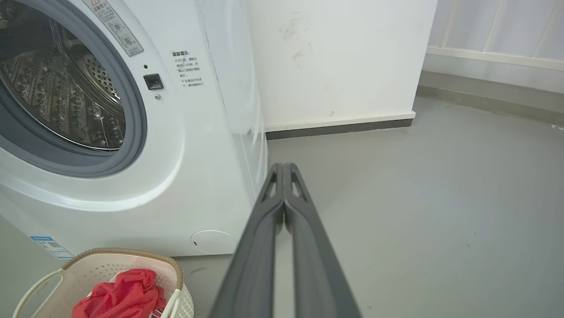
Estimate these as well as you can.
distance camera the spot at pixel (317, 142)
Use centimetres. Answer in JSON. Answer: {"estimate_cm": 101.9}
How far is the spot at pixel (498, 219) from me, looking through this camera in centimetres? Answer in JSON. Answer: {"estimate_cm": 59.9}
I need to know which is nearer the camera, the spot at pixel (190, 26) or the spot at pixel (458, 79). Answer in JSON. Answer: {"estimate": "spot at pixel (190, 26)"}
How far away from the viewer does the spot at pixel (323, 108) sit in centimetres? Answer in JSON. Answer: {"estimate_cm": 98.6}
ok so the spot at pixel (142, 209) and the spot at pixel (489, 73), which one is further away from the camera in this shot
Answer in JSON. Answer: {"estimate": "spot at pixel (489, 73)"}
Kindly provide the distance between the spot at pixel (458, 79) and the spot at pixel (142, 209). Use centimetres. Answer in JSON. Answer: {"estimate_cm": 170.0}
